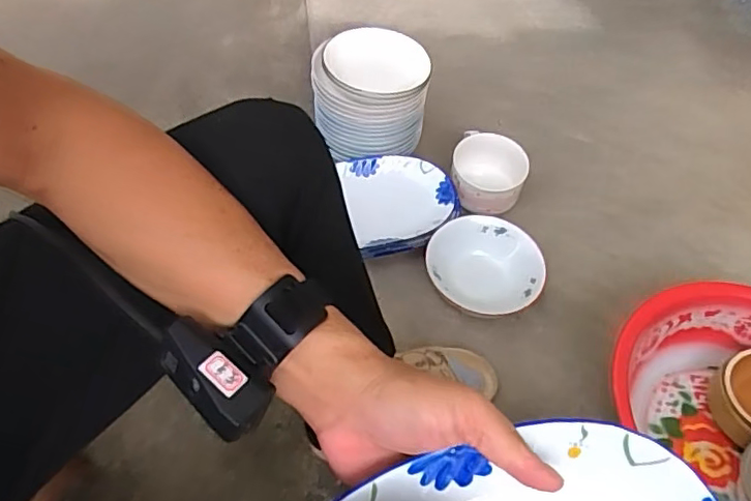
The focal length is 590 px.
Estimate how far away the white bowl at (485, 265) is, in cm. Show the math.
Opposite edges: (425, 267), (547, 267)
Physical size ≈ 19.0 cm
Apparent size = 547 - 425 = 122 px
Depth = focal length · physical size / apparent size = 590 · 19.0 / 122 = 91.9 cm
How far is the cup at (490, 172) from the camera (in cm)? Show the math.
Opposite edges: (489, 132), (489, 215)
Physical size ≈ 14.5 cm
Apparent size = 215 - 132 = 83 px
Depth = focal length · physical size / apparent size = 590 · 14.5 / 83 = 103.1 cm
